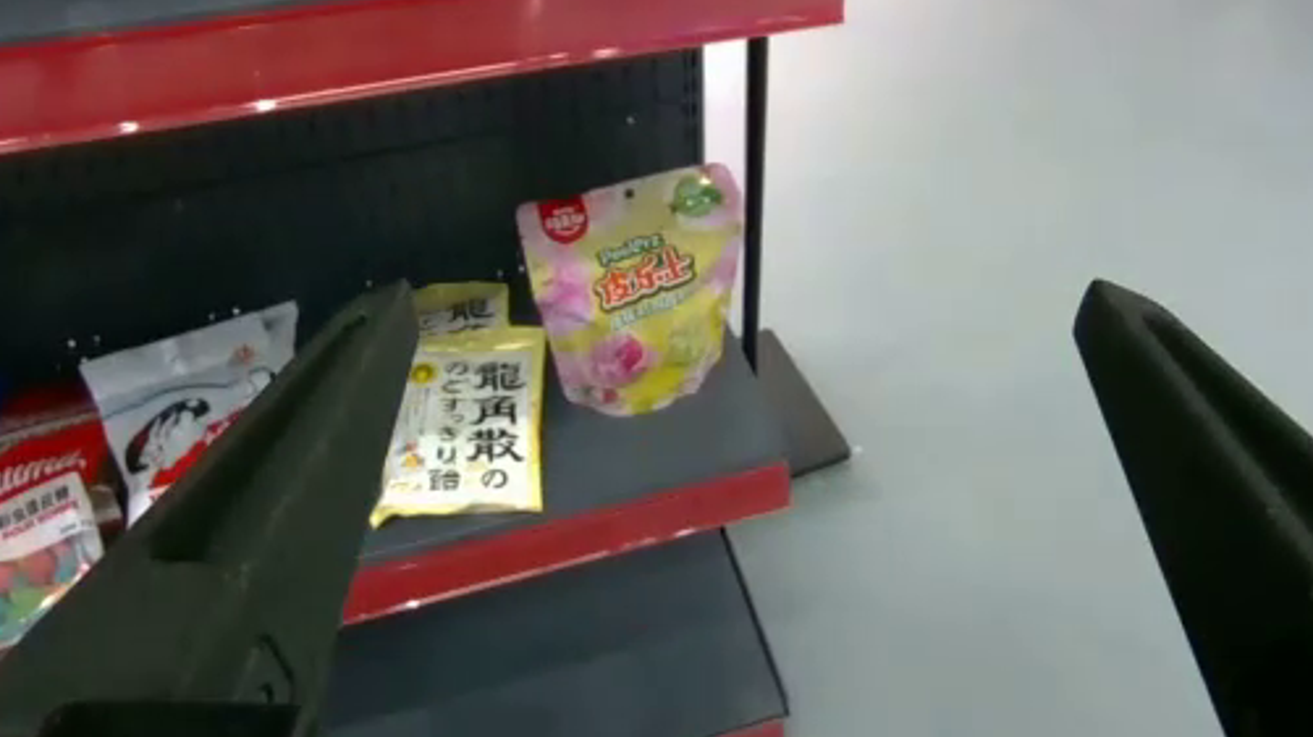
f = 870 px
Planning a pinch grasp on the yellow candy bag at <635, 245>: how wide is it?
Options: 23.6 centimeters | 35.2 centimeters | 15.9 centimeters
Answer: 15.9 centimeters
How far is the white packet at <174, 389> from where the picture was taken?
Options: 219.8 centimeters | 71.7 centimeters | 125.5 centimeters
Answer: 71.7 centimeters
